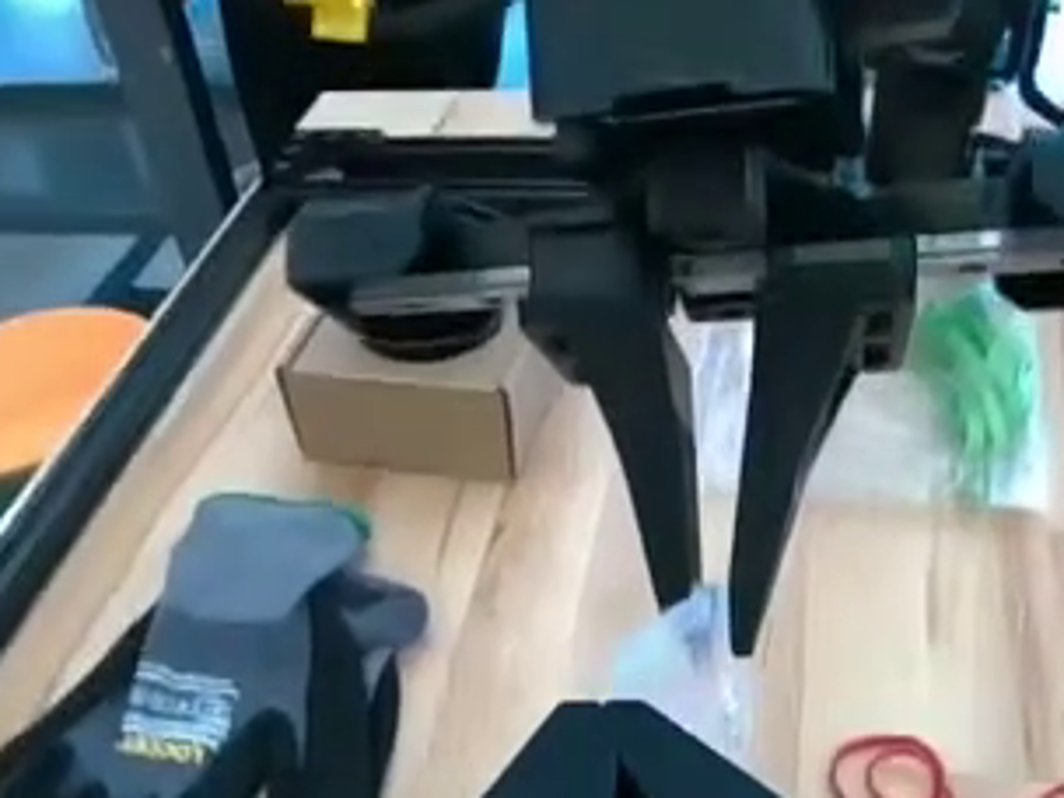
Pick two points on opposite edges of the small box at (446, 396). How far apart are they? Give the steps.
True span ≈ 11.1 cm
Opposite edges: (290, 405), (538, 391)
Span in the image = sqrt((538 - 290)^2 + (405 - 391)^2) = 248 px
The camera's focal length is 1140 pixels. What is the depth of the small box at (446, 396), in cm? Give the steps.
Depth = focal length * true span / span in the image = 1140 * 11.1 / 248 = 51.0 cm
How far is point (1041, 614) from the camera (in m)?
0.422
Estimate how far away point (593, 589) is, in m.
0.454
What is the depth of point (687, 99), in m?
0.183
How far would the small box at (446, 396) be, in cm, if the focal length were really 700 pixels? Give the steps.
Depth = focal length * true span / span in the image = 700 * 11.1 / 248 = 31.3 cm
